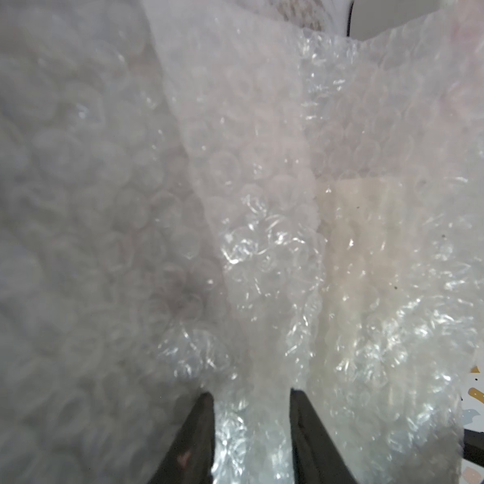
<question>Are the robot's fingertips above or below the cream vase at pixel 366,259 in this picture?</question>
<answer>below</answer>
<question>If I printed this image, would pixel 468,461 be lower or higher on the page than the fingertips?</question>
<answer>lower</answer>
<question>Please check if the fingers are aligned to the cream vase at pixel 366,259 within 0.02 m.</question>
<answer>no</answer>
